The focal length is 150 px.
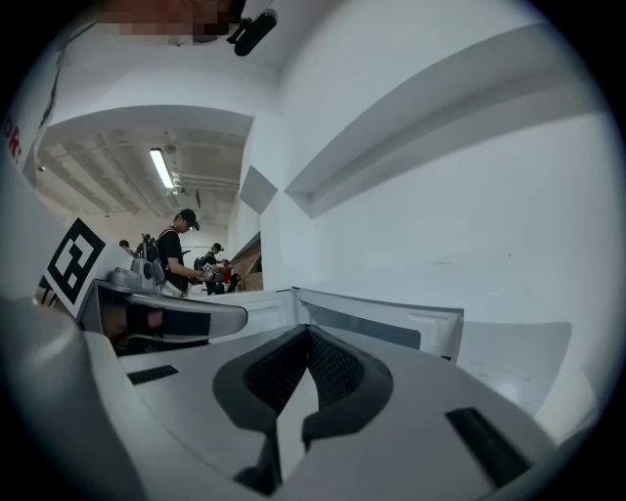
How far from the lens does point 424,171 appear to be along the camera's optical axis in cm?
33.4

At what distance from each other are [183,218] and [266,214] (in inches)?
35.26

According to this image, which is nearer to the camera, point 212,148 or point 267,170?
point 267,170

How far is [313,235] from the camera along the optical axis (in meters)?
0.805

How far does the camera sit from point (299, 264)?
0.758 metres

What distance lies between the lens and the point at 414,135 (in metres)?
0.337

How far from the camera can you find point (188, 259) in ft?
14.394

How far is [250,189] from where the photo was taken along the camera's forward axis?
85.9 centimetres

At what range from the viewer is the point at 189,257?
173.46 inches

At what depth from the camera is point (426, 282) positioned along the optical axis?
350 mm

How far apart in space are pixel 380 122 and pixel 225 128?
115.2 centimetres

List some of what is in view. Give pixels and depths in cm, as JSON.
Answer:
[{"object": "microwave", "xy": [382, 322], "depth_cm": 16.9}]

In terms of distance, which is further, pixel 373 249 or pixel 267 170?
pixel 267 170

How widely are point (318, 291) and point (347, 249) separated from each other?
352 mm

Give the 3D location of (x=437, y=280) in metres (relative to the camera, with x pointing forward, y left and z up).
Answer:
(0.324, -0.337, -0.081)

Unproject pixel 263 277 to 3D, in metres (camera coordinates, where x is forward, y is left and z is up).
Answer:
(1.016, 0.349, -0.194)

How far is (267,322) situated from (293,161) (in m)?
0.676

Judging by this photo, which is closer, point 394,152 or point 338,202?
point 394,152
